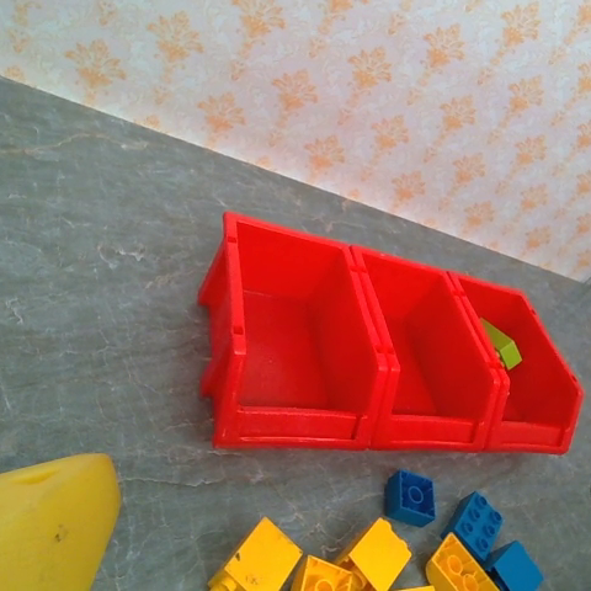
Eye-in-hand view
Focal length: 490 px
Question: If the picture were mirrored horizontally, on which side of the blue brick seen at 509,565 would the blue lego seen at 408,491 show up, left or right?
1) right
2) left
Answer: 1)

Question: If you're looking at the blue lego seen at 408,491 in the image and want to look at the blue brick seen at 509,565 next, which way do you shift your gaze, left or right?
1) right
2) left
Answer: 1)

